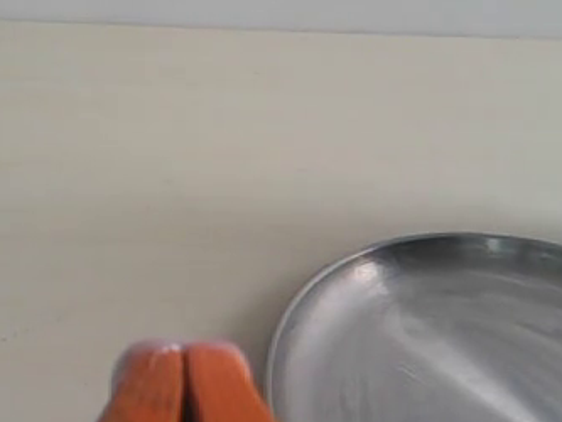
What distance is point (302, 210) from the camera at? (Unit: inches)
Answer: 19 inches
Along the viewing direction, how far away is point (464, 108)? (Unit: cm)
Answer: 62 centimeters
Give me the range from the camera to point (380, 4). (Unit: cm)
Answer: 69 centimeters
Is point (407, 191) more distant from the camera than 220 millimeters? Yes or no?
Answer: yes
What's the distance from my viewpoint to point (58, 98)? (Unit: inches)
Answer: 21 inches
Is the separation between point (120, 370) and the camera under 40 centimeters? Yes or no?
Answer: yes
